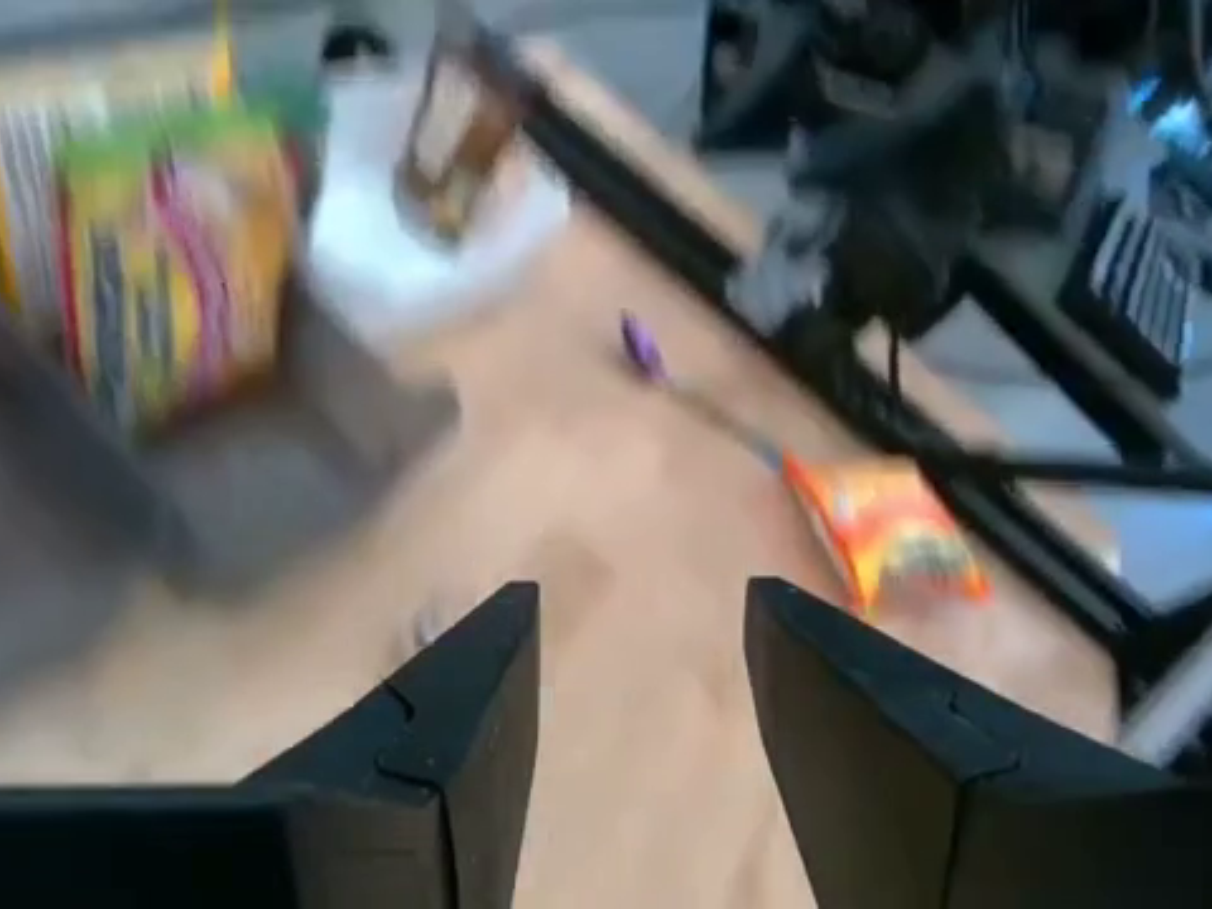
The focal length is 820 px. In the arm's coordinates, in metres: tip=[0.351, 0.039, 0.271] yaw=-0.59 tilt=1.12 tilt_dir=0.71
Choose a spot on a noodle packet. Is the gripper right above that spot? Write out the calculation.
Noodle packet: at (8, 109)
Going straight down, the gripper lands: below the image
Error right in the image: about -0.162 m
Error up in the image: about 0.231 m
Image right, in the arm's axes = (cos(yaw), sin(yaw)) = (cos(-0.59), sin(-0.59)) = (0.831, -0.556)
Image up, in the arm's axes = (-sin(yaw), cos(yaw)) = (0.556, 0.831)
Move = error right * image right + error up * image up = -0.162 * (0.831, -0.556) + 0.231 * (0.556, 0.831) = (-0.006, 0.282) m
New position = tip + move = (0.351, 0.039) + (-0.006, 0.282) = (0.345, 0.321) m
Distance to move = sqrt((-0.006)^2 + 0.282^2) = 0.282 m
Lined up (within 0.02 m)? 0.282 >= 0.02, so no
